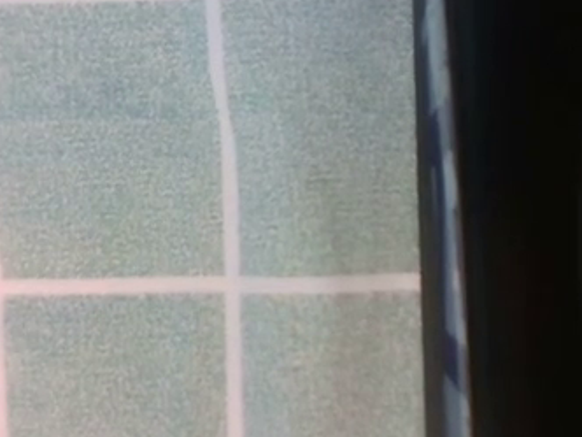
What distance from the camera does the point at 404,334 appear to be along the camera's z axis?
7.32 inches

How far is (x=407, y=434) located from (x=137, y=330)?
0.168 feet

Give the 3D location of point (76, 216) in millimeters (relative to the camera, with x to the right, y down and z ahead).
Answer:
(-38, 0, 190)

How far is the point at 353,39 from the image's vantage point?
0.190m

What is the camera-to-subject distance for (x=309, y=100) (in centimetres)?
18.9

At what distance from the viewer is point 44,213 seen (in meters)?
0.190

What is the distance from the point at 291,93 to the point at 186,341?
4.7 cm

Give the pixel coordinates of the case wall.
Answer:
(444,383)

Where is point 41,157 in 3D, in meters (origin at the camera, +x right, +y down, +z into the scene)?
(-0.044, -0.011, 0.190)

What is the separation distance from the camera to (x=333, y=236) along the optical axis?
188 millimetres

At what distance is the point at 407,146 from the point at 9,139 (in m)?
0.070

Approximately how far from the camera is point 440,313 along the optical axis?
18.5 centimetres

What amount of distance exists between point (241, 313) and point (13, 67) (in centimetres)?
5.9

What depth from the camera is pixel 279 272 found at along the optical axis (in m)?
0.187

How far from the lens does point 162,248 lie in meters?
0.189
